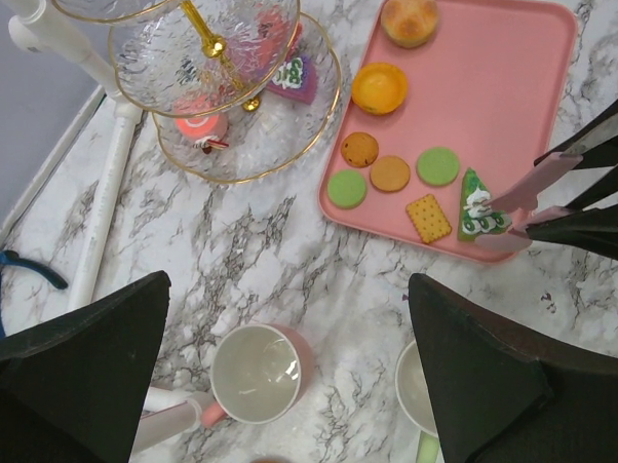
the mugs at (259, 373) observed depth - 41.6 cm
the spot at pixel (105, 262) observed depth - 51.3 cm
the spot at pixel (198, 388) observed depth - 45.3 cm
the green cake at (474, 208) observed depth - 39.3 cm
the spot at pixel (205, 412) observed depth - 35.7 cm
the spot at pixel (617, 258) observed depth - 25.5 cm
